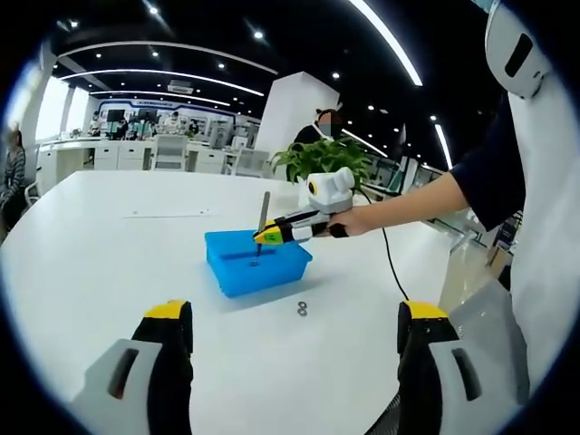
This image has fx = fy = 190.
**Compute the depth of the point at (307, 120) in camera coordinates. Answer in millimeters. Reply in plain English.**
Relative to the camera, the point at (307, 120) sits at a depth of 3279 millimeters.

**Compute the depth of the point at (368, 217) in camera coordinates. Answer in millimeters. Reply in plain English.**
Relative to the camera, the point at (368, 217) sits at a depth of 328 millimeters.

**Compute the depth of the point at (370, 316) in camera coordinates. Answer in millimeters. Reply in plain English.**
Relative to the camera, the point at (370, 316) sits at a depth of 285 millimeters.

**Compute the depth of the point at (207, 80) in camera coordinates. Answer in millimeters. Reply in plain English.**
Relative to the camera, the point at (207, 80) sits at a depth of 3745 millimeters.

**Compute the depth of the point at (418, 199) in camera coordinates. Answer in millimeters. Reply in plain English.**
Relative to the camera, the point at (418, 199) sits at a depth of 278 millimeters.

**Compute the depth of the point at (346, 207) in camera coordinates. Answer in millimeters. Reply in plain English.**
Relative to the camera, the point at (346, 207) sits at a depth of 328 millimeters.

